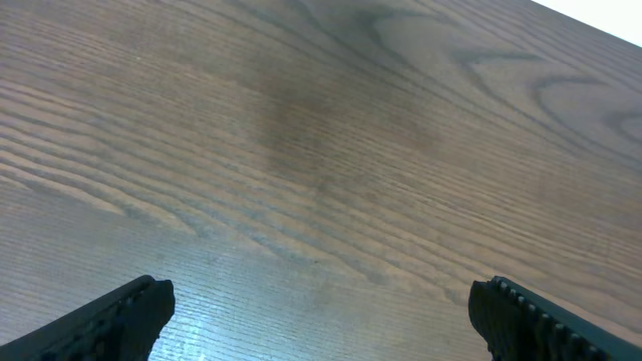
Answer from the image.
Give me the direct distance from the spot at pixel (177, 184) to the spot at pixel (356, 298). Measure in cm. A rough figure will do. approx. 19 centimeters
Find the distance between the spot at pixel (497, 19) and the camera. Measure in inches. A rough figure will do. approx. 14 inches
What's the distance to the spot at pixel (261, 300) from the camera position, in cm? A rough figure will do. approx. 29 centimeters
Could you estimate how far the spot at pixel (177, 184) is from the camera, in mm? approx. 285 millimeters
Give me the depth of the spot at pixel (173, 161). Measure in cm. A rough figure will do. approx. 29 centimeters
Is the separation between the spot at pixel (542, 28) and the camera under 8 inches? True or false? false
